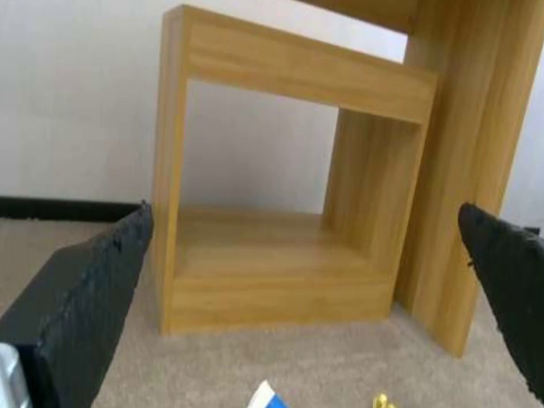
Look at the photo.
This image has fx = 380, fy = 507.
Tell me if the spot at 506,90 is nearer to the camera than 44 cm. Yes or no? No
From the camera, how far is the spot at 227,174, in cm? 128.1 cm from the camera.
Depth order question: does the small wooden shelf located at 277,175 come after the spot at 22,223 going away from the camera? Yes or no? Yes
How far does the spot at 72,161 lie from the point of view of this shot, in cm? 111.0 cm.
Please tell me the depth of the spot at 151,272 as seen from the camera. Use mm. 978 mm.
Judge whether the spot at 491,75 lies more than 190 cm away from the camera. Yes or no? No
